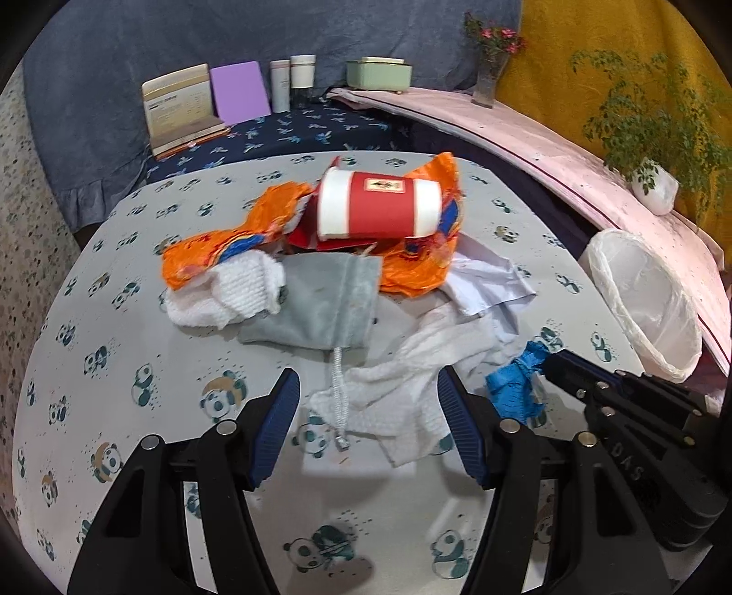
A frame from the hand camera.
Of the panda-print tabletop at (137,321) and the white towel at (403,389), which lies nearer to the camera? the white towel
What distance is the orange wrapper at (412,261) from the camera at? ~22.3 centimeters
So how far away from us is the red paper cup at (380,208) in this picture? ~19.0 centimeters
How far away from the viewer does the grey pouch at (325,307) sit? ~17.8 centimeters
am i right that the point at (361,530) is further from camera than the point at (215,214)
Return a boolean. false
What depth does the camera see the point at (435,251) at? ~20.8 centimeters
The point at (433,335) vs the point at (414,145), which is nearer the lens? the point at (433,335)
Give me the depth of the point at (281,135). ~56.9 centimeters
